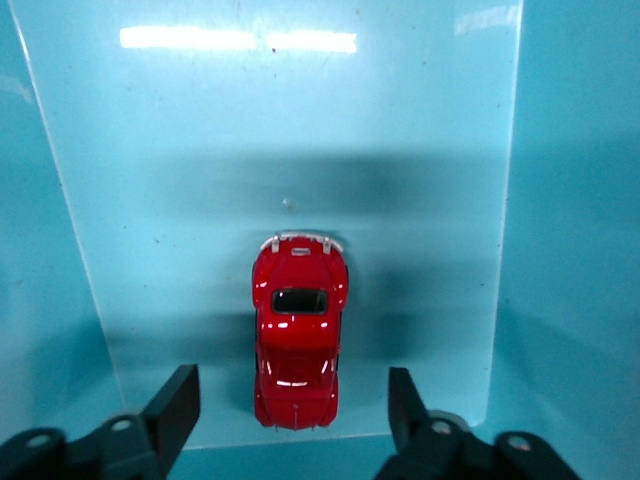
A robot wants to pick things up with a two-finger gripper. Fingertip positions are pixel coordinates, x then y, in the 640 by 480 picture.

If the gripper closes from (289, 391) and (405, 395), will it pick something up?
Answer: No

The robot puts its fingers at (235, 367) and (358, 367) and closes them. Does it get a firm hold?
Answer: Yes

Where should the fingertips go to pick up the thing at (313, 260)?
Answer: [[240, 324], [353, 326]]

